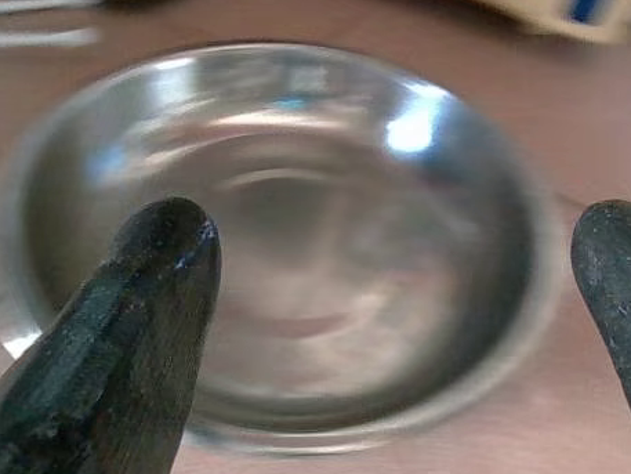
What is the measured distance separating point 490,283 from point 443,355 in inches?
1.11

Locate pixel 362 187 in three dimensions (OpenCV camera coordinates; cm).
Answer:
(1.8, -1.9, 21.9)

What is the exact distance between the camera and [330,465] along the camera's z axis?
0.498 feet

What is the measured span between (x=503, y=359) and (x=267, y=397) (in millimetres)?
67

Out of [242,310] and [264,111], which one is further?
[264,111]

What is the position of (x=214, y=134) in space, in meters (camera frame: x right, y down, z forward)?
(-0.039, -0.040, 0.221)

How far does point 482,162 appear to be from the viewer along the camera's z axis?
0.650 feet

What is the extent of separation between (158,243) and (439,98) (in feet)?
0.505

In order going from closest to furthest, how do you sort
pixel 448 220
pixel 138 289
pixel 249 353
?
pixel 138 289
pixel 249 353
pixel 448 220

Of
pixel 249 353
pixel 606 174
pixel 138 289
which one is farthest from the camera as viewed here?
pixel 606 174

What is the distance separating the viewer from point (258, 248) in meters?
0.196

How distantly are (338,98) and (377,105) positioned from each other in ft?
0.051

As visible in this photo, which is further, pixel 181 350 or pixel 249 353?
pixel 249 353

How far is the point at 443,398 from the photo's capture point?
5.92 inches

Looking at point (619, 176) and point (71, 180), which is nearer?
point (71, 180)

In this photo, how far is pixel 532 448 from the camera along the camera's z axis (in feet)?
0.524

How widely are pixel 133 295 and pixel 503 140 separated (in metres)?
0.159

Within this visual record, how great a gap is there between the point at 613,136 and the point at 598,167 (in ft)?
0.102

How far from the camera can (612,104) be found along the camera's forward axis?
281 millimetres

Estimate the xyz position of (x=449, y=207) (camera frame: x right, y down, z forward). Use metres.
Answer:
(0.049, -0.011, 0.203)

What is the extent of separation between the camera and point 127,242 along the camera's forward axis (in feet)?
0.274

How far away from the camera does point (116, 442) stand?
64 mm

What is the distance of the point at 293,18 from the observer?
29.4cm
